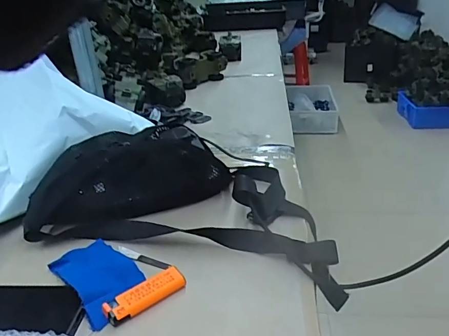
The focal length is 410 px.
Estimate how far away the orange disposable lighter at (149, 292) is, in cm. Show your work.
Edges: (107, 317), (182, 274)
Actual span ≈ 8.4 cm
Span in the image = √((182 − 107)² + (317 − 274)²) = 86 px
Distance = focal length × actual span / span in the image = 410 × 8.4 / 86 = 40.0 cm
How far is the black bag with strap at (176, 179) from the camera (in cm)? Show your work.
Edges: (23, 220), (347, 294)
Actual span ≈ 42.4 cm
Span in the image = √((347 − 23)² + (294 − 220)²) = 332 px
Distance = focal length × actual span / span in the image = 410 × 42.4 / 332 = 52.4 cm
